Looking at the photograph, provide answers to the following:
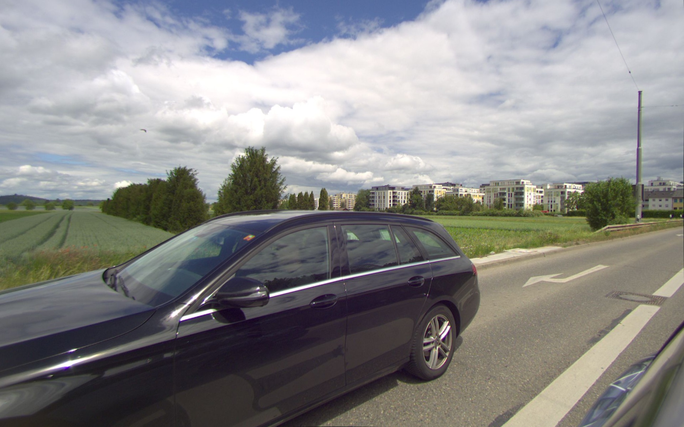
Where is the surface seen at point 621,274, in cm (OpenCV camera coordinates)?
(653, 146, 815)

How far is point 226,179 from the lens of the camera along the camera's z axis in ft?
69.8

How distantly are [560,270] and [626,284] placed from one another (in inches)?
62.1

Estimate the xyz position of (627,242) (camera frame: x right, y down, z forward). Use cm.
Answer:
(1352, 147, 1649)

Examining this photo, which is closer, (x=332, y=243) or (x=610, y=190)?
(x=332, y=243)

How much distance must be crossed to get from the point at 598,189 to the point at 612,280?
759 inches

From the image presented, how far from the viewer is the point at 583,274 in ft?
26.7

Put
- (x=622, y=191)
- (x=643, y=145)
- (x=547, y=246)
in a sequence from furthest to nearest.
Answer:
1. (x=643, y=145)
2. (x=622, y=191)
3. (x=547, y=246)

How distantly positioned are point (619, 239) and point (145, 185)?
1685 inches

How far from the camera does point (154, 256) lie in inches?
120

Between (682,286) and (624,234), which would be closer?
(682,286)

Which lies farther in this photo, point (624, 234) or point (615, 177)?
point (615, 177)

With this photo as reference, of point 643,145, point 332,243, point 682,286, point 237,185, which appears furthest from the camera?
point 643,145

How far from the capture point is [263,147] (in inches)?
681

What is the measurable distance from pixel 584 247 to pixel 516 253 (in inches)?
203

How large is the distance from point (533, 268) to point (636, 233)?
55.6 ft

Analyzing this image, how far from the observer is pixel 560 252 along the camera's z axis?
480 inches

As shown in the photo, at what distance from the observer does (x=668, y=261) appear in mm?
10618

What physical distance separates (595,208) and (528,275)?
62.9 ft

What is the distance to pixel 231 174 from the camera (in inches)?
725

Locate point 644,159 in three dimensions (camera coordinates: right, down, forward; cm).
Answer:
(2408, -373, 2777)

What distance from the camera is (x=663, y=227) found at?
87.8 ft

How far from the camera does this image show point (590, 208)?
23.4 m
